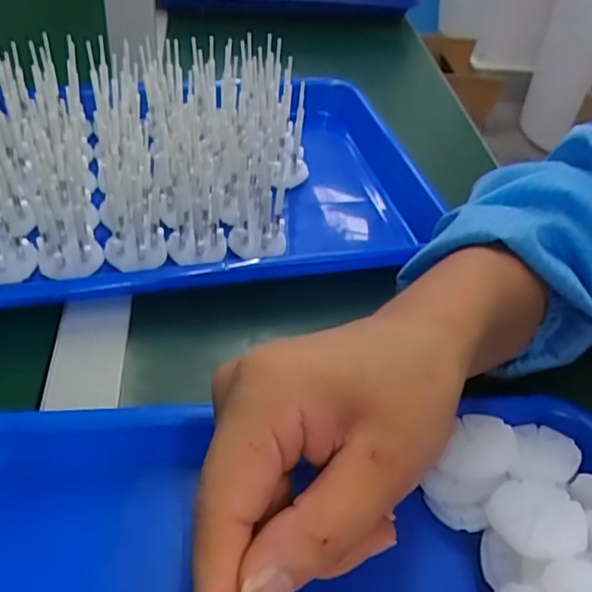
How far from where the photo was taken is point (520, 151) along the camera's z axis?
6.859 ft

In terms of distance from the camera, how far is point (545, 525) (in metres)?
0.248

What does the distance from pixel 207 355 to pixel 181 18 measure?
53.4 centimetres

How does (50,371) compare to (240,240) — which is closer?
(50,371)

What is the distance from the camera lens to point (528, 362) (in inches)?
12.59

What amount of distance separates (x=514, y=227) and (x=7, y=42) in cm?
36.5

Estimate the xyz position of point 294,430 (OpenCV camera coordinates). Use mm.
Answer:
(-1, 42, 188)

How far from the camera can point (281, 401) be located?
0.187 metres

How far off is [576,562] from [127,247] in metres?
0.297

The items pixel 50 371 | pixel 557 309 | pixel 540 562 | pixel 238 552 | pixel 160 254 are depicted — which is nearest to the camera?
pixel 238 552

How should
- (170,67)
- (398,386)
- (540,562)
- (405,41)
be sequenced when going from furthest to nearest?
(405,41), (170,67), (540,562), (398,386)

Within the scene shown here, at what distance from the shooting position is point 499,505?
0.840 ft

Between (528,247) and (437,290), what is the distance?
5.2 centimetres

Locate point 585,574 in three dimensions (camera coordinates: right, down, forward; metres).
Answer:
(0.112, 0.109, 0.236)

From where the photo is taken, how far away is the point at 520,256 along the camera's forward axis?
289mm

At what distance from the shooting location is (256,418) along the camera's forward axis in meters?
0.185

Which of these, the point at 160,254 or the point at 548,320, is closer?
the point at 548,320

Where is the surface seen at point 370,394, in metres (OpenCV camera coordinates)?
(0.025, 0.033, 0.201)

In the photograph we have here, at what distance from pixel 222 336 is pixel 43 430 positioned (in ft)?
0.402

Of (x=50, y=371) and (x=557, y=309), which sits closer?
(x=557, y=309)

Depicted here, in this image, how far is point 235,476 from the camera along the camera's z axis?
18.2 centimetres

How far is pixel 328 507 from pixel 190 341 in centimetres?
19.3

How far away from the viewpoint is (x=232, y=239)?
15.78 inches
